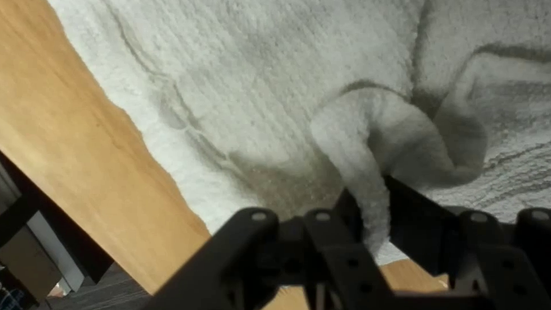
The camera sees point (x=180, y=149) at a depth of 19.7 centimetres.
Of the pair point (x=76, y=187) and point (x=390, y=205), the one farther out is point (x=76, y=187).
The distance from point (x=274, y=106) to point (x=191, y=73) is 3.9 centimetres.
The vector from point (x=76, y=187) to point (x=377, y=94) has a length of 18.8 centimetres.
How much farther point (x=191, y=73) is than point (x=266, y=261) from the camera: 7.8 centimetres.
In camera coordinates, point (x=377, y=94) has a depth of 16.3 centimetres.
